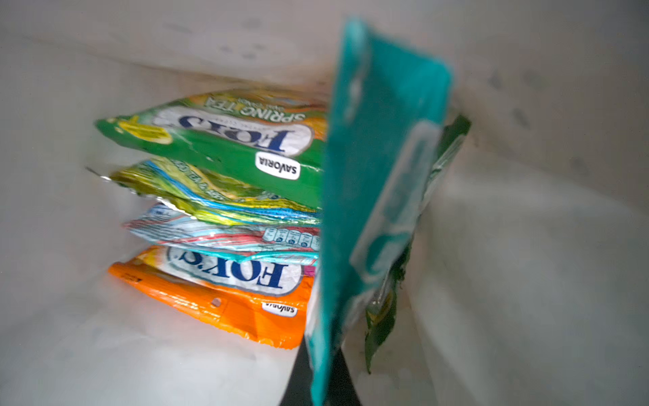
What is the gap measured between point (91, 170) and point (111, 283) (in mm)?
66

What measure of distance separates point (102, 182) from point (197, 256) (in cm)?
6.9

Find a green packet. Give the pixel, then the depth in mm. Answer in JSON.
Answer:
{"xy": [228, 140], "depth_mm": 111}

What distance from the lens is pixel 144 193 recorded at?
13.2 cm

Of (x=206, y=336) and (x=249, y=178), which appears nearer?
(x=249, y=178)

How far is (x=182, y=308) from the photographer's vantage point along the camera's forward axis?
0.469 feet

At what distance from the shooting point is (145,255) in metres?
0.157

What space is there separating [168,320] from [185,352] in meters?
0.022

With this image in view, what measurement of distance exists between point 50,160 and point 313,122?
0.131 m

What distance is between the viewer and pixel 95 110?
0.398 feet

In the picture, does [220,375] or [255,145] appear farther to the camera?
[220,375]

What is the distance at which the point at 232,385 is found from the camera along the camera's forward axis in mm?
127

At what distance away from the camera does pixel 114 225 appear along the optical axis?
146 millimetres

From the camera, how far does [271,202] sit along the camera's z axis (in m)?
0.132

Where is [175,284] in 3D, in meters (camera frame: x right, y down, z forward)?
(-0.094, 0.051, 0.149)

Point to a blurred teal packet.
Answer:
(368, 168)

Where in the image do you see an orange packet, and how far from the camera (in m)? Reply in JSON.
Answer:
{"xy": [225, 302], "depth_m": 0.148}

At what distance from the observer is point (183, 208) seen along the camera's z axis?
0.134m

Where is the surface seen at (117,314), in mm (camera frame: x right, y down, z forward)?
(-119, 62, 133)
